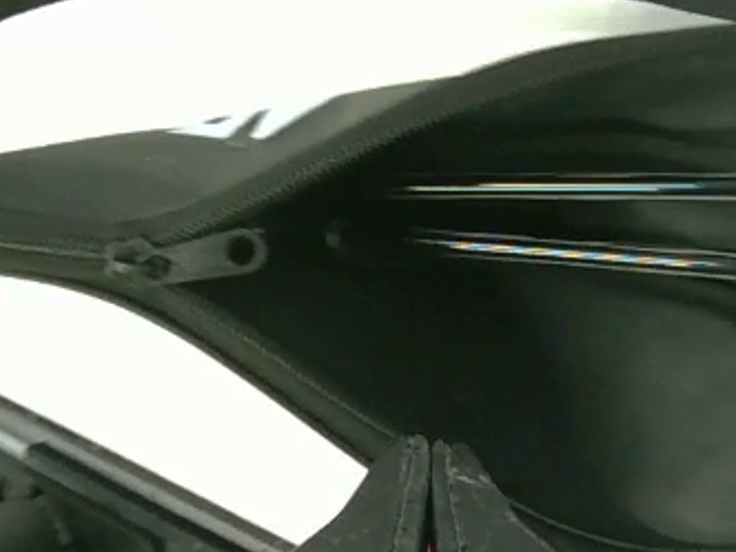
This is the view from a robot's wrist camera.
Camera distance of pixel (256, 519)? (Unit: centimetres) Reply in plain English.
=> Seen from the camera, pixel (256, 519) lies at a depth of 47.2 cm.
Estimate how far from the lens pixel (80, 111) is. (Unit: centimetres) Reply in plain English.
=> Pixel (80, 111) is at a depth of 49.2 cm.
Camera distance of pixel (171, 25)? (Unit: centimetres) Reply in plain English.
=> Along the camera's viewing axis, pixel (171, 25) is 43.5 cm out.
